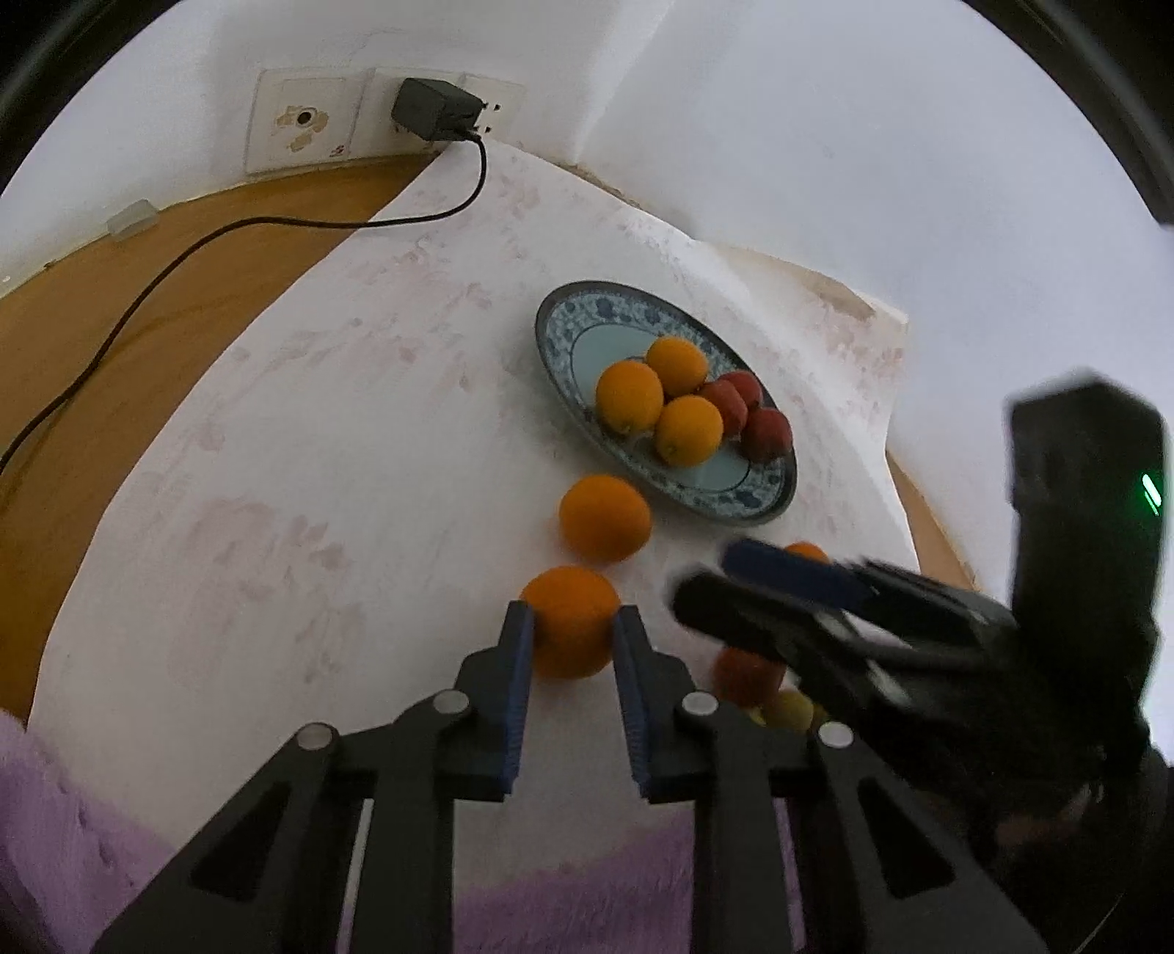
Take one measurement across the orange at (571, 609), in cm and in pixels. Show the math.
Real size ≈ 3.4 cm
Edge pixels: (564, 565), (584, 677)
Size in pixels = sqrt((584 - 564)^2 + (677 - 565)^2) = 114 px
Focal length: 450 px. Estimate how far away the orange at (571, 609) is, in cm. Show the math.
Distance from the camera = focal length * real size / size in pixels = 450 * 3.4 / 114 = 13.4 cm
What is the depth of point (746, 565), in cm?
16.1
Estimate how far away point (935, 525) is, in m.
0.41
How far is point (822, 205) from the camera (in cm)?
34.2
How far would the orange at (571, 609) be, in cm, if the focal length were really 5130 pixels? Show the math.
Distance from the camera = focal length * real size / size in pixels = 5130 * 3.4 / 114 = 153.0 cm
